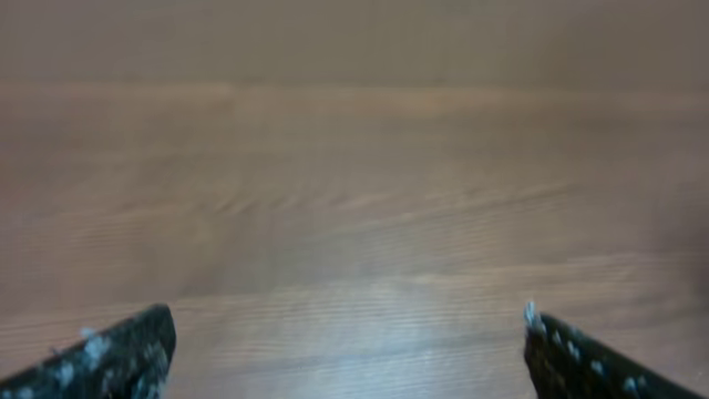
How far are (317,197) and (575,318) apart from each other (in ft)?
1.07

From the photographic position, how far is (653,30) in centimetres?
64.9

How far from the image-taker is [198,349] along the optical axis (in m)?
0.33

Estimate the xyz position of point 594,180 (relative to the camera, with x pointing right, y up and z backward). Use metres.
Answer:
(0.363, 0.030, -0.544)

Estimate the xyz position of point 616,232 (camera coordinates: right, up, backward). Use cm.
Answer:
(35.3, -4.3, -48.2)

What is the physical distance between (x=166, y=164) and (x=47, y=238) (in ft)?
0.48

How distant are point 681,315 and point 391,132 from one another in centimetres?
42.6

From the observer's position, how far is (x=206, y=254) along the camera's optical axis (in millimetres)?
390

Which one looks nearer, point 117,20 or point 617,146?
point 117,20

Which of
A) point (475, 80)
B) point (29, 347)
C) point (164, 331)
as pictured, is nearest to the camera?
point (164, 331)

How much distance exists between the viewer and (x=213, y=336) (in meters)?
0.34

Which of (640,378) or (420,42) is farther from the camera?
(420,42)

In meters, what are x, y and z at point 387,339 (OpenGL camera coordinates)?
(0.031, -0.139, -0.357)

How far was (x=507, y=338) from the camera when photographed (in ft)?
1.22

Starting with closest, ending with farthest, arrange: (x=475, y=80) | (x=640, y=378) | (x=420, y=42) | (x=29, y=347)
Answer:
(x=640, y=378) < (x=29, y=347) < (x=420, y=42) < (x=475, y=80)

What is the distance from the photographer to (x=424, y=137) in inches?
22.00

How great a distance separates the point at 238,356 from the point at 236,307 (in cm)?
4.8

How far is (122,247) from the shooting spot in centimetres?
38.3

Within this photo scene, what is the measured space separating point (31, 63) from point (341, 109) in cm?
46.0

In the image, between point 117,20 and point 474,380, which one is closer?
point 474,380

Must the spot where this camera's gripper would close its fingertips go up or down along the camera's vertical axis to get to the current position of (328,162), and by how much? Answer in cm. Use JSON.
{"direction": "up", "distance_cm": 8.6}

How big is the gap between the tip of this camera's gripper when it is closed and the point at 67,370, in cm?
5.9

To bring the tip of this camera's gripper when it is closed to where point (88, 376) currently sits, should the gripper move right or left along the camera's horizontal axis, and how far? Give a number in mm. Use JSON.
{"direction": "left", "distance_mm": 47}

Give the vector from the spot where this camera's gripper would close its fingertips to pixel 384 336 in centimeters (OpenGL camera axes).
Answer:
(3.0, -10.2, -26.3)

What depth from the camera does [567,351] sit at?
78mm

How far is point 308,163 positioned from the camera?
0.49 metres

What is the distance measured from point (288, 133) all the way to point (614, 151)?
0.54 meters
